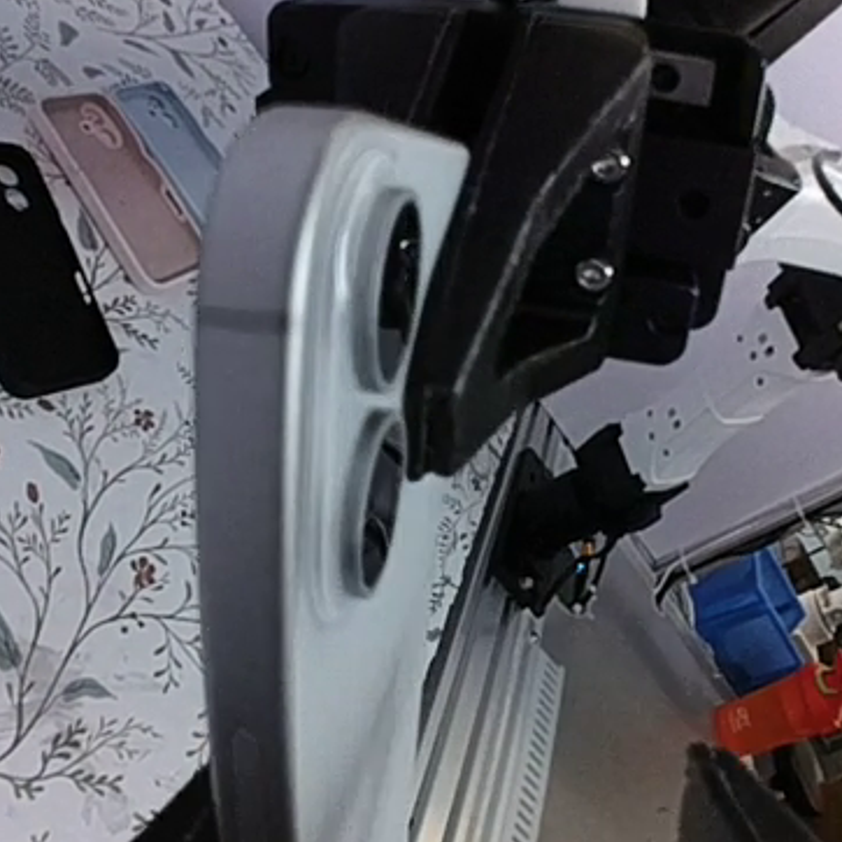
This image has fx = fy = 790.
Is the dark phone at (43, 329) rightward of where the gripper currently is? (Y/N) N
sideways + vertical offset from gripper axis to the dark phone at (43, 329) 21.7 cm to the left and 4.1 cm down
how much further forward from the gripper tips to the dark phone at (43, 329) Approximately 27.3 cm
